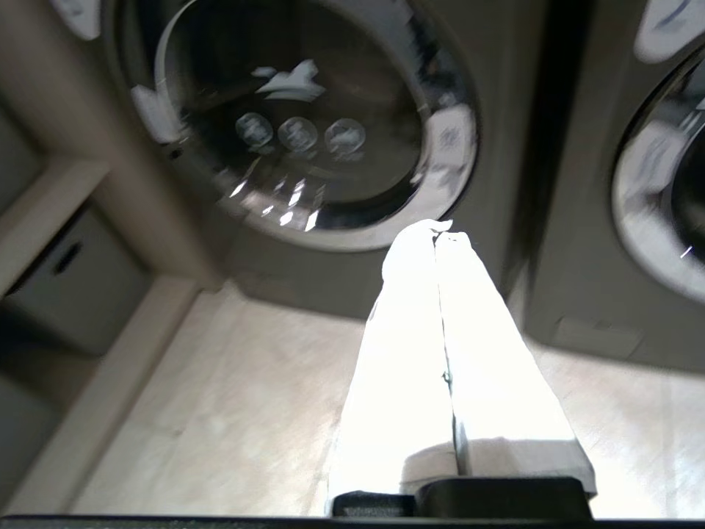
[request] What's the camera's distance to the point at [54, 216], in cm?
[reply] 95.2 cm
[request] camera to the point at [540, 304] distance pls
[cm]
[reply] 96.6 cm
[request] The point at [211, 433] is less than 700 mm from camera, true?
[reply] no
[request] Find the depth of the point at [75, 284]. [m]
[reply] 1.113 m
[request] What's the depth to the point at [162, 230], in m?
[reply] 1.101 m
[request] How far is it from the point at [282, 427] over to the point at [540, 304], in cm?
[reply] 63.0 cm
